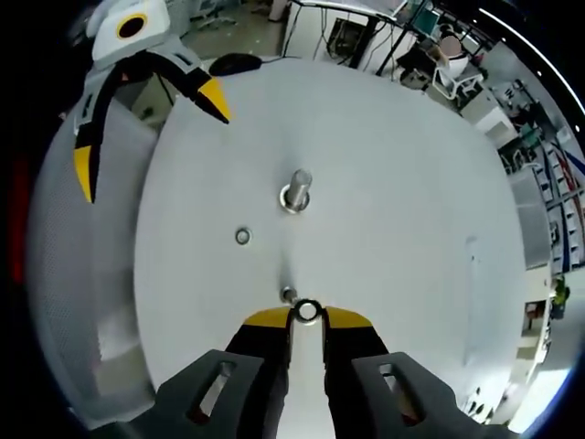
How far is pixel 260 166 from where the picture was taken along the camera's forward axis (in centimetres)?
24.7

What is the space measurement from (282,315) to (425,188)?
330mm

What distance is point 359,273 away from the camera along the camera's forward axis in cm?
23.3

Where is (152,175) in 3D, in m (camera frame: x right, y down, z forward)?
(-0.217, -0.071, 0.217)

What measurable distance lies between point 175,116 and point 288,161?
224 mm

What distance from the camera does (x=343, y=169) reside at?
269 millimetres

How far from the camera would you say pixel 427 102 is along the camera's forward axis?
40.0 centimetres

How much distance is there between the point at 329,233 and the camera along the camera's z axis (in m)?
0.240

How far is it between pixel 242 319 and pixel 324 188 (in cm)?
19.3

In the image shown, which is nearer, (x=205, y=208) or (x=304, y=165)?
(x=205, y=208)

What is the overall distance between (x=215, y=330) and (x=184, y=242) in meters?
0.111

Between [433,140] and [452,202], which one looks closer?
[452,202]

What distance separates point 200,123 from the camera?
251 mm

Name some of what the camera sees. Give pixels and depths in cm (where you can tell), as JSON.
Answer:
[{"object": "small bolt", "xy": [288, 294], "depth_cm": 20.7}, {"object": "washer", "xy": [306, 311]}]

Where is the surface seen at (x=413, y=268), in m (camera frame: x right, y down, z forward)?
(0.169, 0.068, 0.250)

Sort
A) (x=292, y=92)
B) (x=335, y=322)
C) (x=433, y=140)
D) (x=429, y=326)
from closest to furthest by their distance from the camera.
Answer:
(x=335, y=322)
(x=429, y=326)
(x=292, y=92)
(x=433, y=140)

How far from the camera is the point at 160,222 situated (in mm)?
204

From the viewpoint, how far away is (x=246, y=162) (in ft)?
0.805
